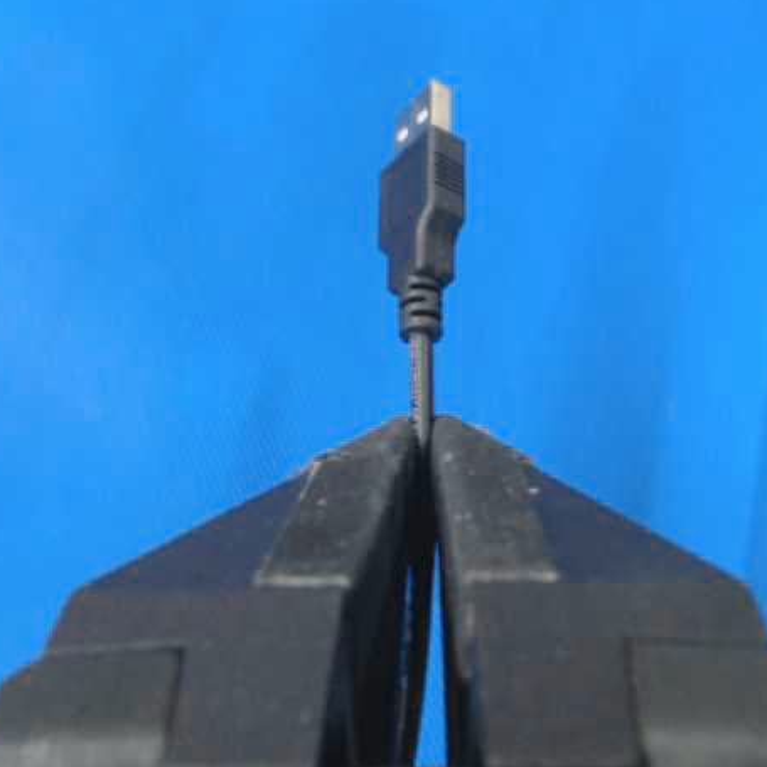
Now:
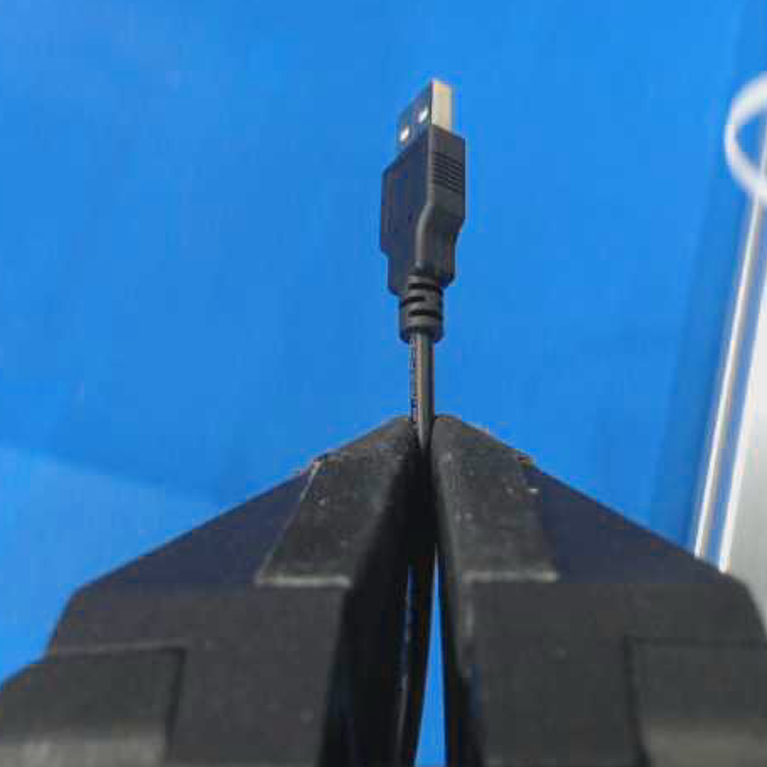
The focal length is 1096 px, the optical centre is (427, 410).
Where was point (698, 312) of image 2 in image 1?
hidden
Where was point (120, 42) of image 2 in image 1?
[25, 361]
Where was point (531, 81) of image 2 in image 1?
[530, 404]
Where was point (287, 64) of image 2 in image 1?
[231, 387]
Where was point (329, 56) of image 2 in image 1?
[283, 374]
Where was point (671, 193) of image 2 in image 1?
[707, 553]
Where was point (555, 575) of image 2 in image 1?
on the gripper
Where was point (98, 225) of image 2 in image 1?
out of view
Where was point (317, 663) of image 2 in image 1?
on the gripper
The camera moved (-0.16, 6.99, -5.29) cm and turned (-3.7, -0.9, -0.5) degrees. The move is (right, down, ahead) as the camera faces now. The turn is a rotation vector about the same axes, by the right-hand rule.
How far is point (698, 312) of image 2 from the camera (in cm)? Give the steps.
Same point in image 1: hidden, so can't triangulate
Depth ≈ 26.4 cm
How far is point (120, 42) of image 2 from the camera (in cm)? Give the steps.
Same point in image 1: (25, 361)
Lens distortion: small
With the camera's turn undone = (25, 361) rotated by (3.7, 0.9, 0.5) degrees = (43, 287)
Disparity in y = 287 − 42 = 245 px
Pixels from centre = 287 − 410 = -123 px
Depth = (focal length × move down − pixels from centre × move ahead) / disparity = (1096 × 6.99 − (-123) × (-5.29)) / 245 = (7661.04 − 650.67) / 245 = 7010.37 / 245 = 28.6 cm
